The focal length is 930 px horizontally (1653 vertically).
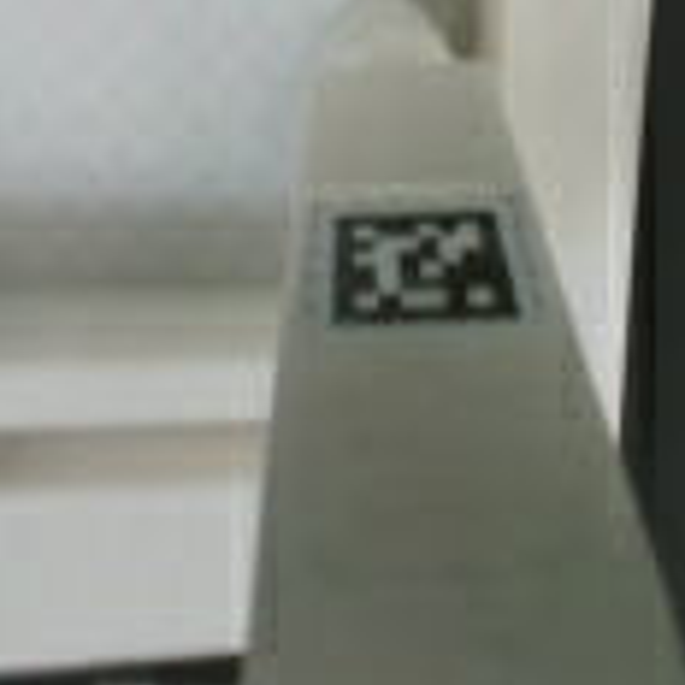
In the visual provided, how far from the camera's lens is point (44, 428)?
17.6 centimetres

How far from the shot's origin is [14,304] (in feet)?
0.621

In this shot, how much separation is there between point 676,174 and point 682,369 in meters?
0.026

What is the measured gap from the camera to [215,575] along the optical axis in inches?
7.05

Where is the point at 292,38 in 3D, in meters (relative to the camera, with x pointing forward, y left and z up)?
(0.187, 0.010, 0.035)

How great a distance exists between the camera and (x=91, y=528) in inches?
6.90

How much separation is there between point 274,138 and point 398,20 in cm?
3.0

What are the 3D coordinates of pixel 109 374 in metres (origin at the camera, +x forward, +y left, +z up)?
(0.176, 0.043, -0.003)

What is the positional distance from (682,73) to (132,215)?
117mm

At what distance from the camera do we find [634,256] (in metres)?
0.204

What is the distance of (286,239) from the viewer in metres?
0.195

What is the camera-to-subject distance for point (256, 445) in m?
0.179

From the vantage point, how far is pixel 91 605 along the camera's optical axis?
0.178 m

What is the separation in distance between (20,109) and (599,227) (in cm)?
11.2

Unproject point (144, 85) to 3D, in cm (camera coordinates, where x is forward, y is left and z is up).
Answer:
(18.6, 3.9, 2.9)

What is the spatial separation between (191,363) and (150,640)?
0.031 metres

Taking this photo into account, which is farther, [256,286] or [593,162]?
[256,286]

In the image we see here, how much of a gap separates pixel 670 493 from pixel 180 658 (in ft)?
0.376

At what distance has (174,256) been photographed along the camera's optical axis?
0.635ft
